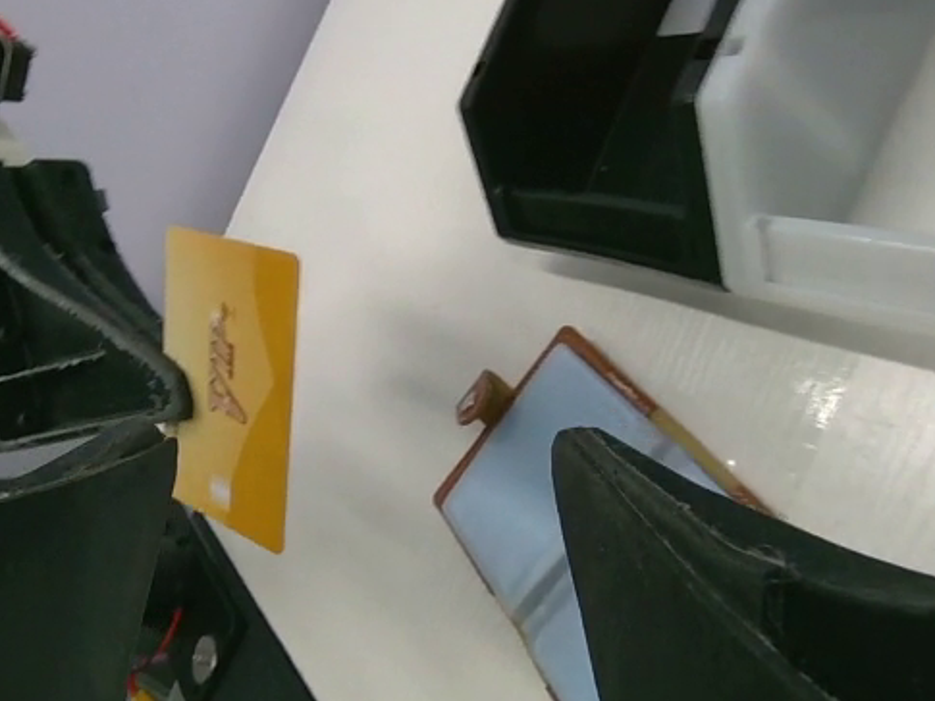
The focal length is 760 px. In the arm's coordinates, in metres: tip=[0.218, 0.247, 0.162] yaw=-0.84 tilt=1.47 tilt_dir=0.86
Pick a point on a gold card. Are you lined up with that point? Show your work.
Gold card: pixel (230, 291)
Going straight down, the gripper lands at: (762, 571)
Gap right in the picture: about -0.047 m
Gap up in the picture: about 0.057 m
Picture right, in the arm's axes = (cos(yaw), sin(yaw)) = (cos(-0.84), sin(-0.84)) = (0.667, -0.745)
Picture up, in the arm's axes = (-sin(yaw), cos(yaw)) = (0.745, 0.667)
Move = gap right * picture right + gap up * picture up = -0.047 * (0.667, -0.745) + 0.057 * (0.745, 0.667) = (0.011, 0.073) m
Target = tip + move = (0.218, 0.247) + (0.011, 0.073) = (0.229, 0.320) m
Distance to move = sqrt(0.011^2 + 0.073^2) = 0.074 m
Lined up (within 0.02 m)? 0.074 >= 0.02, so no
